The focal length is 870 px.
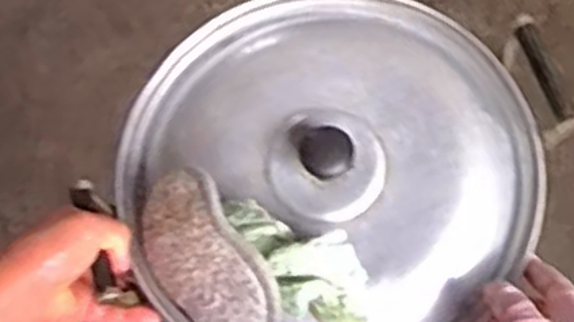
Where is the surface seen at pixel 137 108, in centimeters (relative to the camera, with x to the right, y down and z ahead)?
(-11.3, -3.9, 65.7)

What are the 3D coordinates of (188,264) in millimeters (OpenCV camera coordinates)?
(-63, 67, 559)

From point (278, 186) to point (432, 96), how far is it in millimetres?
129

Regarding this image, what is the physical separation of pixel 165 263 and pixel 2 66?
1.485 m

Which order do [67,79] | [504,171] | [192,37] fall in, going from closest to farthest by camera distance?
[504,171] < [192,37] < [67,79]

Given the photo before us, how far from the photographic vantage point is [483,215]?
1.961 feet

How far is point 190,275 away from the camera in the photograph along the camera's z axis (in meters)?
0.562

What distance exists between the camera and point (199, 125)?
64.0 centimetres

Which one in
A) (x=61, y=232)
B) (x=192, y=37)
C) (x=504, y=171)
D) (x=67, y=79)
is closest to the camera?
(x=61, y=232)

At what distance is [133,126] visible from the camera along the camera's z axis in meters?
0.653

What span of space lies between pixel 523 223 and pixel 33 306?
331 millimetres

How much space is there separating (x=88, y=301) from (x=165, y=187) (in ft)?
0.306

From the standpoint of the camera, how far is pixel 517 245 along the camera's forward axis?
59.5 centimetres

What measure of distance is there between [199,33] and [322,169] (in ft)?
0.543

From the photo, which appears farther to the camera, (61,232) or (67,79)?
(67,79)

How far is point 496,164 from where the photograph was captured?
60.6 cm

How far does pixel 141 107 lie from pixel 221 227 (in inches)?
6.07

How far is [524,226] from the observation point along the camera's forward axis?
0.602 m

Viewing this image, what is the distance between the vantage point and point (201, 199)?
56.0cm

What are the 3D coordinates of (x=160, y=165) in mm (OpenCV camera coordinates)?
(-94, 4, 648)

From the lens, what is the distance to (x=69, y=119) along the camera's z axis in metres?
1.800

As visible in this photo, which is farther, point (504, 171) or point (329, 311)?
point (504, 171)

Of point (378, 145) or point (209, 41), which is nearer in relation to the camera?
point (378, 145)
